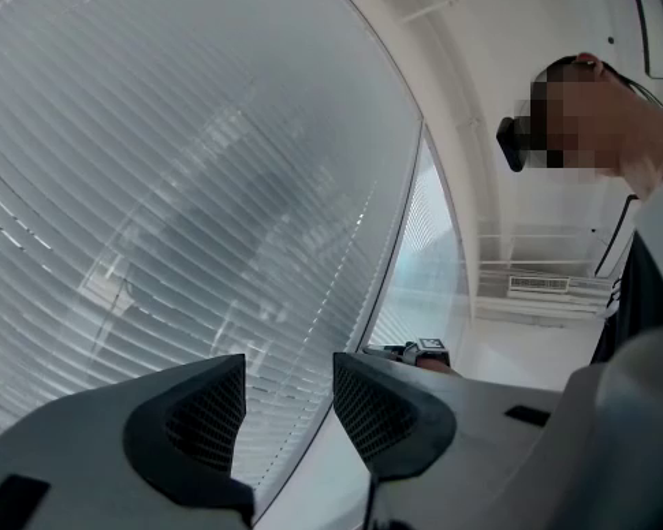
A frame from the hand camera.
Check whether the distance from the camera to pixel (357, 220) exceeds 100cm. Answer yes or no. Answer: No.
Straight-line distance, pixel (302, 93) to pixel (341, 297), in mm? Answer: Roughly 458mm.
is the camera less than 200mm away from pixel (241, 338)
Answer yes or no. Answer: No.
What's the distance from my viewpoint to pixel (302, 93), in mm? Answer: Roughly 357mm.
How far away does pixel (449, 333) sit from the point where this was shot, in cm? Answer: Roughly 148.0cm.
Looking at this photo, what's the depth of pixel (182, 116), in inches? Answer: Roughly 7.9in.
